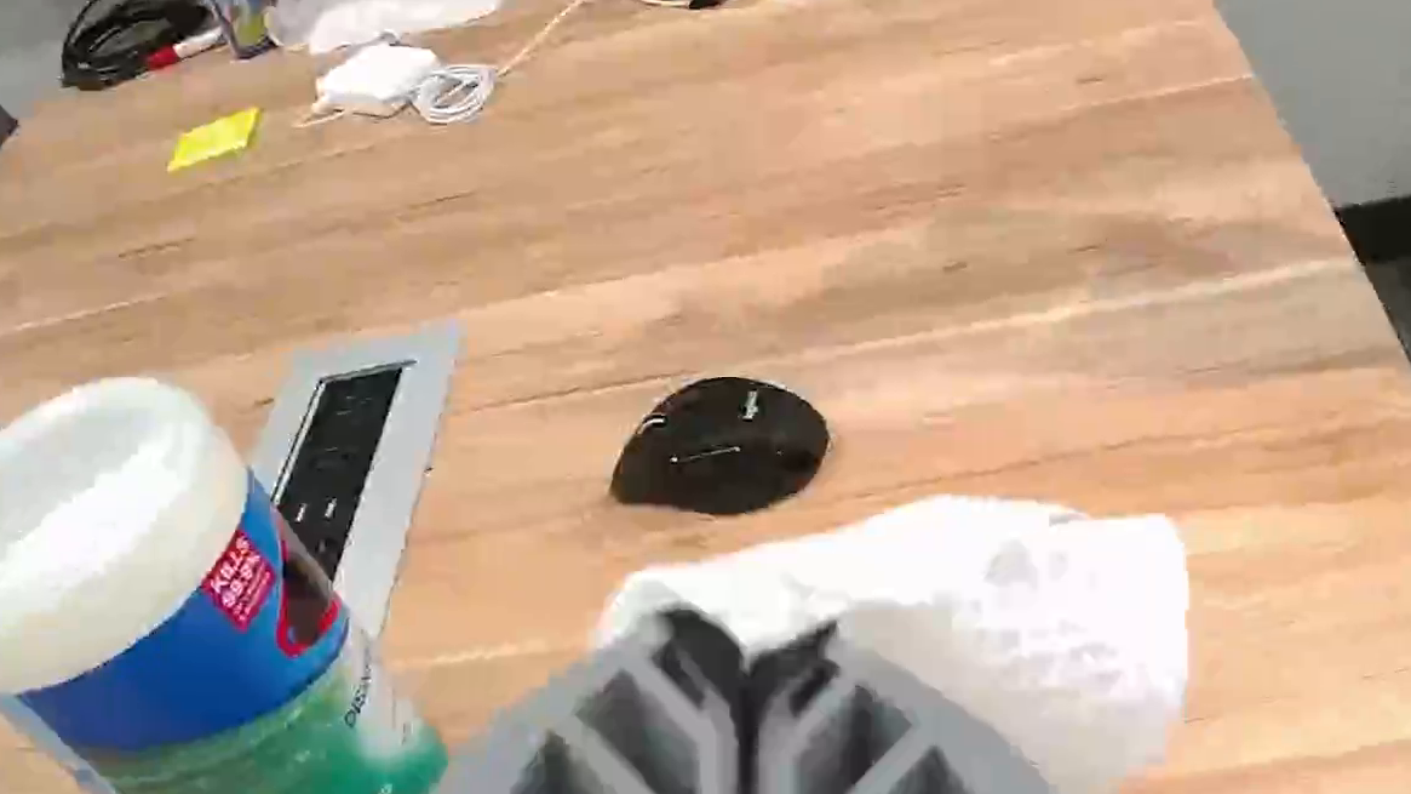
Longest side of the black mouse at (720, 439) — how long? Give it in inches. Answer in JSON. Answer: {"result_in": 3.6}
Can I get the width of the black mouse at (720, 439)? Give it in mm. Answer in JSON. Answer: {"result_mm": 65}
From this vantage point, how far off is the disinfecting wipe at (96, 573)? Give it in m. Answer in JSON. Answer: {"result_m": 0.312}
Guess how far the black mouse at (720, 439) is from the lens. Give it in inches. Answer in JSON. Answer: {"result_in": 21.6}
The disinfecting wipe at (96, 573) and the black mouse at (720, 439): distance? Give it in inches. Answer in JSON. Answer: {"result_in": 11.4}
